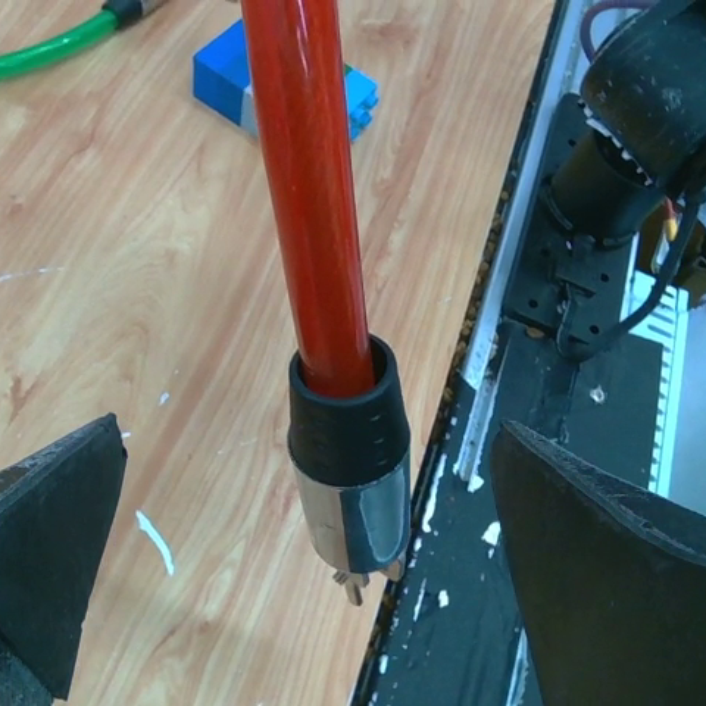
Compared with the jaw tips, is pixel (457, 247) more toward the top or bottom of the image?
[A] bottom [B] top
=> B
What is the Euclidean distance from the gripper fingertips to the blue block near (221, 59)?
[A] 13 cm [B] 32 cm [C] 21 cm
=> B
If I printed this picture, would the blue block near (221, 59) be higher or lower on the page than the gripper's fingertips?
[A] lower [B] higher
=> B
